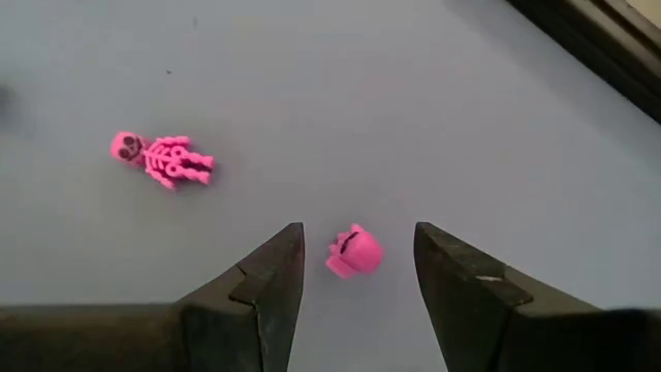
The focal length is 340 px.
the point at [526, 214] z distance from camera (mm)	157
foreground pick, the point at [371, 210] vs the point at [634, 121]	point at [371, 210]
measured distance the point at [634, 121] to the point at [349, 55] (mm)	155
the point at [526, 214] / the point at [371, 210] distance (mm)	76
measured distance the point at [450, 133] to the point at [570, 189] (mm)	68
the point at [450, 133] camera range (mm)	155
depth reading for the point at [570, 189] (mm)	163
